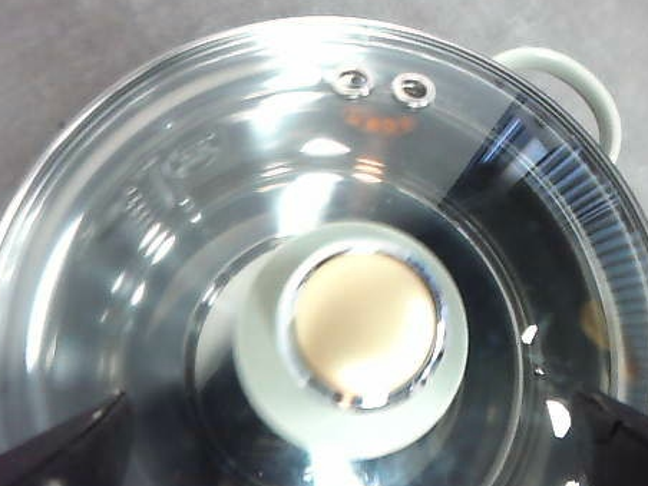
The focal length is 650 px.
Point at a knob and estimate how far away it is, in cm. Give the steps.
Pixel: (361, 334)
Endpoints: (313, 273), (413, 373)
Span in the image = √((413 - 313)² + (373 - 273)²) = 141 px
Actual span ≈ 3.8 cm
Depth = focal length · actual span / span in the image = 650 · 3.8 / 141 = 17.5 cm
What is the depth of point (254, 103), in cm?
25.3
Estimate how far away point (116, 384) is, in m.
0.27
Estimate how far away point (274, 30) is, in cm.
24.5
